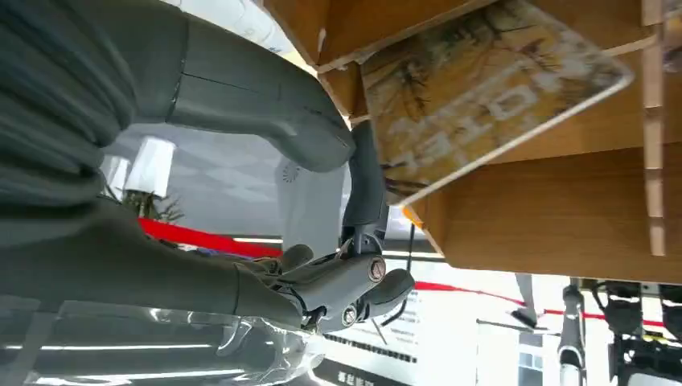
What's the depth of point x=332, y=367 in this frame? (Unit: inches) Estimated at 230.7 in.
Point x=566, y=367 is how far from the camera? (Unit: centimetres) The camera is 150.9 cm from point x=566, y=367.
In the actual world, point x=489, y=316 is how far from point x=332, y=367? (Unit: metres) They're about 2.717 m apart.
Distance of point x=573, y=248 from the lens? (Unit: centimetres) About 16.5 cm.
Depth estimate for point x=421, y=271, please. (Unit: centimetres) Maybe 539.1 cm.
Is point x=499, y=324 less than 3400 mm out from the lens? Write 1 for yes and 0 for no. 0
